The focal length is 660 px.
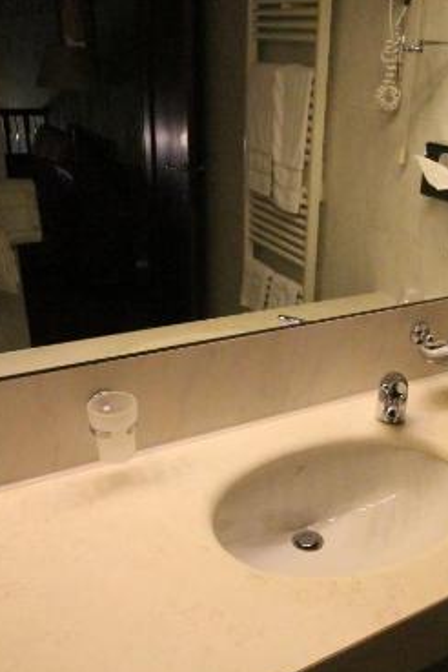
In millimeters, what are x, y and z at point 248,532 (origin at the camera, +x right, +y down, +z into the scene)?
(46, 353, 1171)

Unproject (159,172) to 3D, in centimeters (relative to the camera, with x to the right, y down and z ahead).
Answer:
(-11, -29, 122)

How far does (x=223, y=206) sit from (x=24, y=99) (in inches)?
16.1

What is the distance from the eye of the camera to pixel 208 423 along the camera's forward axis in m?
1.25

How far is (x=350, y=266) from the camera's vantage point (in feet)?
4.71

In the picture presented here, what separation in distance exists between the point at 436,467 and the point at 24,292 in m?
0.80

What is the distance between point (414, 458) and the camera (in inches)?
49.3

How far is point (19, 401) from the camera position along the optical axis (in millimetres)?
1077

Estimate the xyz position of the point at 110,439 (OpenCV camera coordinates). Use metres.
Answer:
(-0.18, 0.17, 1.12)

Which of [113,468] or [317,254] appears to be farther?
[317,254]

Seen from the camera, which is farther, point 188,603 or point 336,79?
point 336,79

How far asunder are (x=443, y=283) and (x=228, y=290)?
521 mm

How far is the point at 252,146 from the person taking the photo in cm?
133

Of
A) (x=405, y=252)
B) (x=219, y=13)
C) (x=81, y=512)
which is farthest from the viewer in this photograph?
(x=405, y=252)

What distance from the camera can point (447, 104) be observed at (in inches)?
55.8

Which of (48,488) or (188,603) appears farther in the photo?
(48,488)

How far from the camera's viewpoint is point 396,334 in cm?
141

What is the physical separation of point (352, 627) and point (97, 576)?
1.14 ft

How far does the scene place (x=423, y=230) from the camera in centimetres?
147

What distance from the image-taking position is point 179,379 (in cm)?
120

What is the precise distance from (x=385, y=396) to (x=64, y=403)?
0.60 m

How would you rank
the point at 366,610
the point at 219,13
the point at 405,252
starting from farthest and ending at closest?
the point at 405,252 > the point at 219,13 > the point at 366,610

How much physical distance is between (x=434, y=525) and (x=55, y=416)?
0.70 metres
